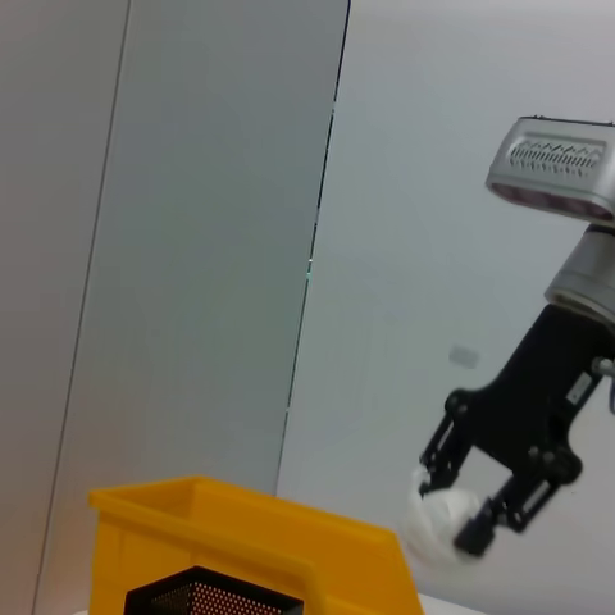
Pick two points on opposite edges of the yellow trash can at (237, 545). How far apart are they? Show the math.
Physical size ≈ 21.8 cm
Opposite edges: (96, 545), (399, 545)
Size in pixels = 399 - 96 = 303 px
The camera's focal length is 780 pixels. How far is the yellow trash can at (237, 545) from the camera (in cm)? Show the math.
Distance from the camera = focal length · physical size / size in pixels = 780 · 21.8 / 303 = 56.1 cm
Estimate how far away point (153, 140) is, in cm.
65.6
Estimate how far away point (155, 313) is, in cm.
68.8
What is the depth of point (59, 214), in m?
0.571
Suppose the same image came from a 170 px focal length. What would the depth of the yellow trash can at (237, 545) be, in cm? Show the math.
Distance from the camera = focal length · physical size / size in pixels = 170 · 21.8 / 303 = 12.2 cm
